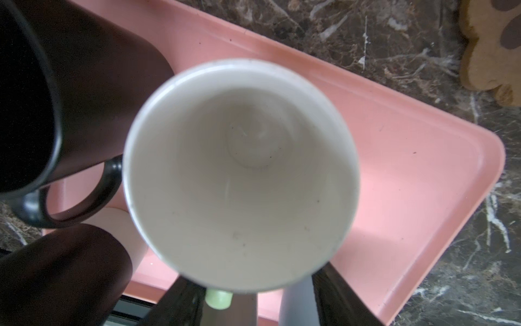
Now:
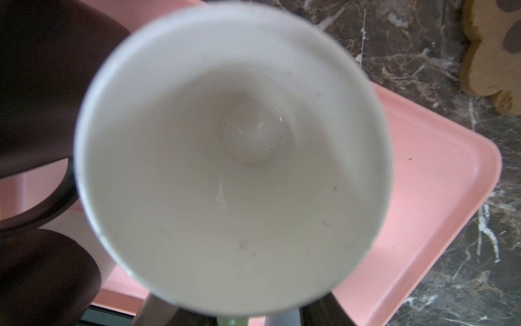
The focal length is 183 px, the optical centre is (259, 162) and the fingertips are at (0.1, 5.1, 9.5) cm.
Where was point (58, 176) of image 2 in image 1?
[96, 177]
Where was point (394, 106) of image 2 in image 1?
[397, 104]
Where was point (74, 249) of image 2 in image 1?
[111, 241]
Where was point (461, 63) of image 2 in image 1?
[460, 61]
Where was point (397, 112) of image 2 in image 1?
[401, 109]
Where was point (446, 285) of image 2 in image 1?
[457, 276]
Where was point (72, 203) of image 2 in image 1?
[109, 200]
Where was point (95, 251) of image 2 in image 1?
[128, 244]
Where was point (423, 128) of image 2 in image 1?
[426, 123]
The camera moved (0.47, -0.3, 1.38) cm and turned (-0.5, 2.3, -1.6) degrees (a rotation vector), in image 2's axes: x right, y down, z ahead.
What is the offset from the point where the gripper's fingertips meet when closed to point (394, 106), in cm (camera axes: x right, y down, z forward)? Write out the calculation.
Match in image 1: (397, 104)
Lens distortion: small
With the camera's turn undone = (397, 104) rotated by (0.5, -2.3, 1.6) degrees = (388, 108)
Shift in x = 388 - 394 = -6 px, too small to triangulate
Estimated depth ~ 13.5 cm
Right of the camera ~ 10.0 cm
Down from the camera ~ -3.8 cm
From the fingertips = (right, down, depth) - fingertips = (10.0, -3.8, 13.5) - (0.1, 5.1, 9.5) = (9.9, -8.9, 4.0) cm
Is that point where the fingertips would close? no
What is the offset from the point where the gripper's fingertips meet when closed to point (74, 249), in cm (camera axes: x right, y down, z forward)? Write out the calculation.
Match in image 1: (111, 241)
Lens distortion: small
With the camera's turn undone = (111, 241) rotated by (0.5, -2.3, 1.6) degrees = (97, 237)
Shift in x = 97 - 74 = 23 px
Pixels from centre = 97 - 259 = -162 px
Depth = (focal length * move right - pixels from centre * move ahead) / shift = (183 * 0.47 - (-162) * 1.38) / 23 = (86.01 - (-223.56)) / 23 = 309.57 / 23 = 13.5 cm
Right of the camera ~ -13.7 cm
Down from the camera ~ 6.0 cm
From the fingertips = (right, down, depth) - fingertips = (-13.7, 6.0, 13.5) - (0.1, 5.1, 9.5) = (-13.8, 0.9, 4.0) cm
Is that point where the fingertips would close? no
